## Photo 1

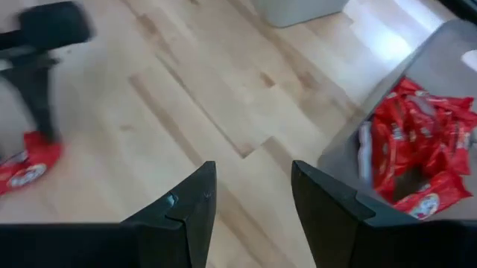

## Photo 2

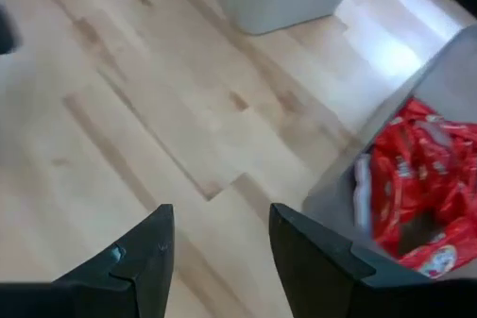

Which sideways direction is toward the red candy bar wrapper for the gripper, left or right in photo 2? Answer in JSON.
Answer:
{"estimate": "right"}
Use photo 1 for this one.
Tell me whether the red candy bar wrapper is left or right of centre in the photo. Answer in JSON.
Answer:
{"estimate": "right"}
